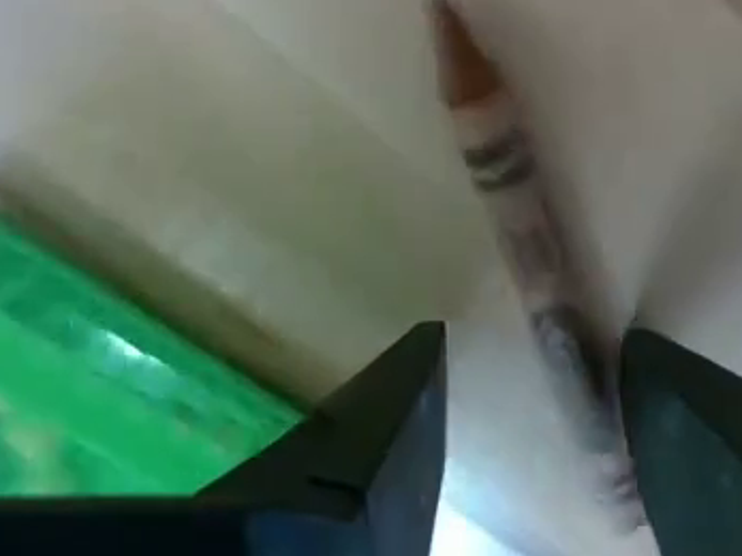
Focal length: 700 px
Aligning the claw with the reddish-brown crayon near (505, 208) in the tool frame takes 0.5 cm to the left and 2.6 cm up.
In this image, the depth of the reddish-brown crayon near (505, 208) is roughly 9.6 cm.
